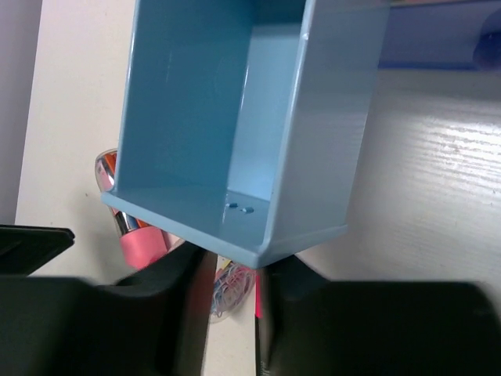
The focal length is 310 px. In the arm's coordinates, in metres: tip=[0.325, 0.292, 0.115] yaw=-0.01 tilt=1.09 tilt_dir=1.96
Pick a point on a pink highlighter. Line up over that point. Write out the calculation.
Pink highlighter: pixel (145, 243)
Where the gripper would land: (321, 222)
Offset right in the picture: about -0.168 m
Offset up in the picture: about -0.024 m
Picture right, in the arm's axes = (cos(yaw), sin(yaw)) = (cos(-0.01), sin(-0.01)) = (1.000, -0.010)
Picture up, in the arm's axes = (-sin(yaw), cos(yaw)) = (0.010, 1.000)
Move = offset right * picture right + offset up * picture up = -0.168 * (1.000, -0.010) + (-0.024) * (0.010, 1.000) = (-0.168, -0.022) m
Target = tip + move = (0.325, 0.292) + (-0.168, -0.022) = (0.157, 0.270) m
Length of the move = sqrt((-0.168)^2 + (-0.022)^2) = 0.169 m
Lined up already (within 0.02 m)? 0.169 >= 0.02, so no
